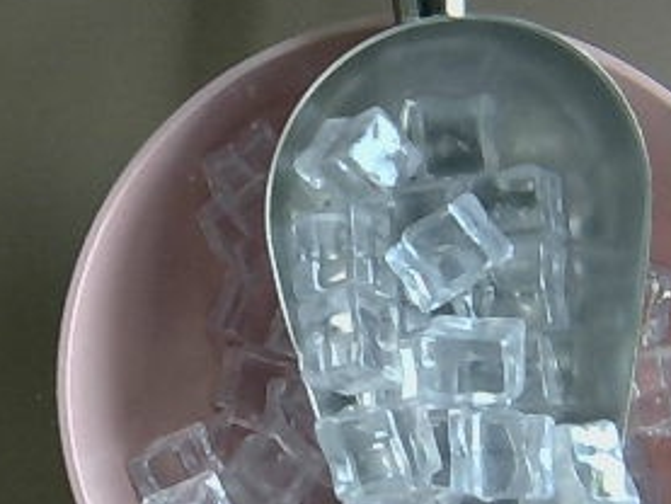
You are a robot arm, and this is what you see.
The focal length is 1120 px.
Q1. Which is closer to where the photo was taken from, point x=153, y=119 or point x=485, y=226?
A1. point x=485, y=226

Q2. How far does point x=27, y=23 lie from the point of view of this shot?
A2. approximately 16.0 in

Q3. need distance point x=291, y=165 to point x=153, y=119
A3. approximately 4.5 in

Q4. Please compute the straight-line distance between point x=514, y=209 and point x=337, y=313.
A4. approximately 2.2 in

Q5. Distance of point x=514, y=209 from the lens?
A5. approximately 12.4 in

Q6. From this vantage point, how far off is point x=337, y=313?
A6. approximately 11.8 in

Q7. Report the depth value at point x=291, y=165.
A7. approximately 12.0 in

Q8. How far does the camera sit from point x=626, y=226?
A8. approximately 12.2 in

